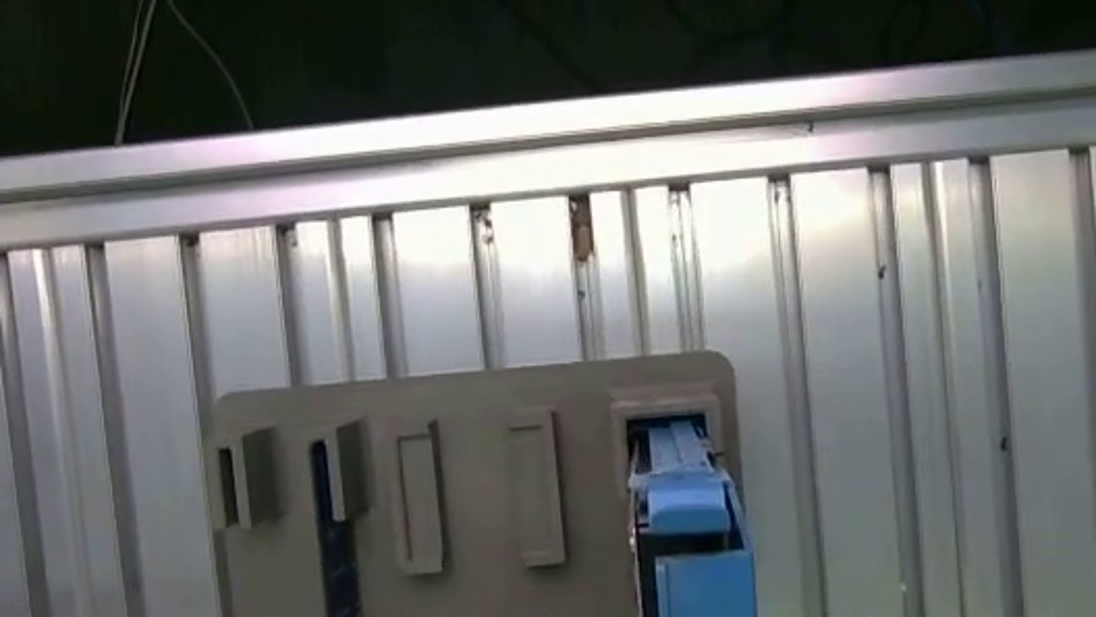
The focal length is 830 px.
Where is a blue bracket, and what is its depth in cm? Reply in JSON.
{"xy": [688, 495], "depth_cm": 17.0}
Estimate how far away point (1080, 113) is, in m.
0.322
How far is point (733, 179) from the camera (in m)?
0.329
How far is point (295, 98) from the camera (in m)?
1.169
